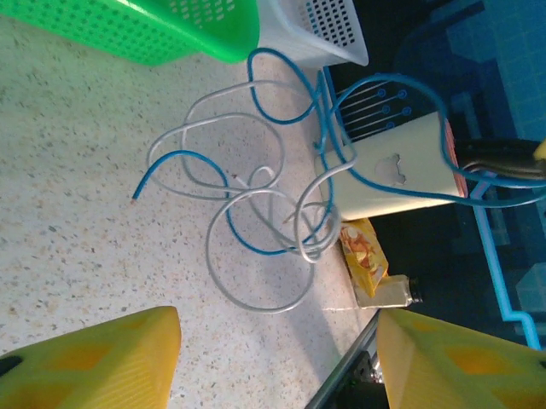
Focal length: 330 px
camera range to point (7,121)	21 centimetres
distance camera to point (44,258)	20 centimetres
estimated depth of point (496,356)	7 centimetres
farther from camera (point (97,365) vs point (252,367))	Point (252,367)
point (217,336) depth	30 centimetres
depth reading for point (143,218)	27 centimetres
